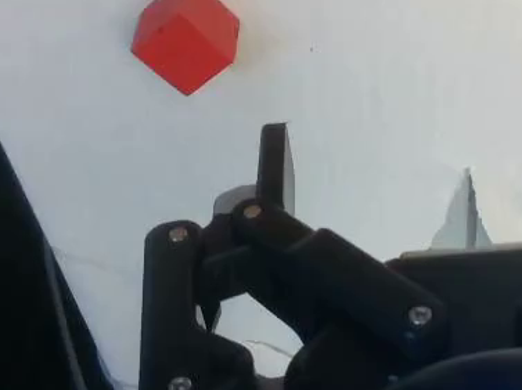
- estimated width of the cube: 70 millimetres
